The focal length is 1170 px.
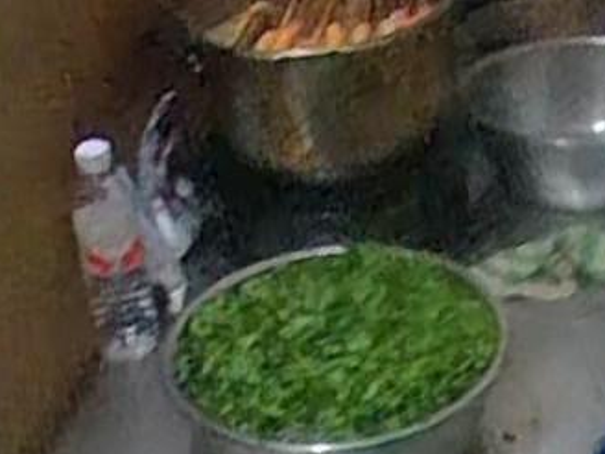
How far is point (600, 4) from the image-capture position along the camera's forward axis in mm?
1694

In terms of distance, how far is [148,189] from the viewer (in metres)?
1.295

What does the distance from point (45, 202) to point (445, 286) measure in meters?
0.392

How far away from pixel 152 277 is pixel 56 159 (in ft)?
0.717

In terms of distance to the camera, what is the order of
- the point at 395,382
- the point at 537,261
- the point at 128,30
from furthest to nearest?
the point at 537,261
the point at 128,30
the point at 395,382

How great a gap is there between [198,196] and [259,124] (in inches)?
4.85

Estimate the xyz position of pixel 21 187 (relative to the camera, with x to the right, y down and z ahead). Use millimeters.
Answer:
(-260, -37, 1090)

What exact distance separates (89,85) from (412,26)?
1.155ft

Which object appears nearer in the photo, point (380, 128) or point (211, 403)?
point (211, 403)

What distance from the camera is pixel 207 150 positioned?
1279 millimetres

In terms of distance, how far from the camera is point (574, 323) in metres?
1.222

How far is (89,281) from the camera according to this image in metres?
1.204

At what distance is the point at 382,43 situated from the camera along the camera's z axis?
4.050ft

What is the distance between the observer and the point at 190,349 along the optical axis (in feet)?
3.346

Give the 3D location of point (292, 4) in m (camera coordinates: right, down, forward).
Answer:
(-0.011, -0.242, 1.265)

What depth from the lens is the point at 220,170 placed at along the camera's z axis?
1296 millimetres

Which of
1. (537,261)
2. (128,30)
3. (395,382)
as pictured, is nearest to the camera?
(395,382)

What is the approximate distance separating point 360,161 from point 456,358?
44.6 centimetres

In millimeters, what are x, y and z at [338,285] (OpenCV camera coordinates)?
(32, 52, 1046)

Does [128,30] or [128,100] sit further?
[128,100]

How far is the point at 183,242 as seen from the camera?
132.2cm

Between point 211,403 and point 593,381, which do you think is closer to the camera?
point 211,403

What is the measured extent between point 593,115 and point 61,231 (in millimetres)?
629
